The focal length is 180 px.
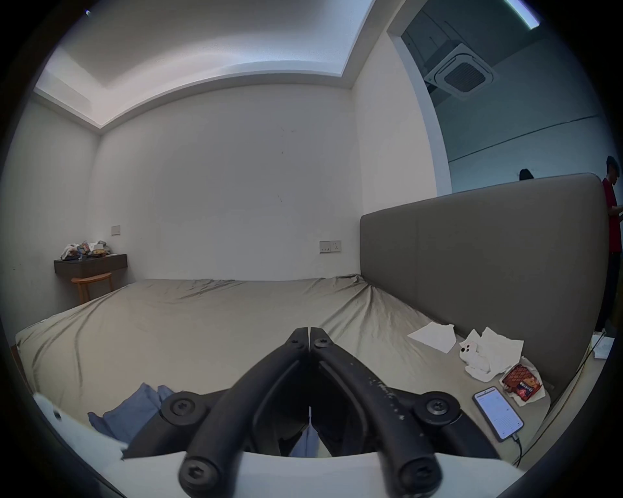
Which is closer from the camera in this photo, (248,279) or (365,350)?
(365,350)

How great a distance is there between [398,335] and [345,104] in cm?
184.3

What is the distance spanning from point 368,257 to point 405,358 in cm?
97.6

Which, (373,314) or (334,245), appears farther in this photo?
(334,245)

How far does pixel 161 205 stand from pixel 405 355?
1.880 metres

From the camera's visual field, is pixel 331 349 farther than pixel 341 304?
No

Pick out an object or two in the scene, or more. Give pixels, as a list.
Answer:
- shirt [134, 415]
- snack packet [522, 383]
- wooden stool [93, 279]

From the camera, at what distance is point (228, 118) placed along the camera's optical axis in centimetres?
123.2

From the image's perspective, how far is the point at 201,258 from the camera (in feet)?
4.277

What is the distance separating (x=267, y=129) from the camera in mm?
1292

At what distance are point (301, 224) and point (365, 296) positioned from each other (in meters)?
0.716

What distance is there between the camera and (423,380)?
32.5cm

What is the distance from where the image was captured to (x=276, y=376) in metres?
0.064

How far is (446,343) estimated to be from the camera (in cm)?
44.4

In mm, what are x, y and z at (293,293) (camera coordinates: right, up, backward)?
(-108, -264, -1081)

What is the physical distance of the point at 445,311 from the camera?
0.628 metres

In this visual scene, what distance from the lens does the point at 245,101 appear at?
4.062 feet

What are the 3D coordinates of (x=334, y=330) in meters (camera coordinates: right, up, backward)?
(0.083, -0.301, -0.640)
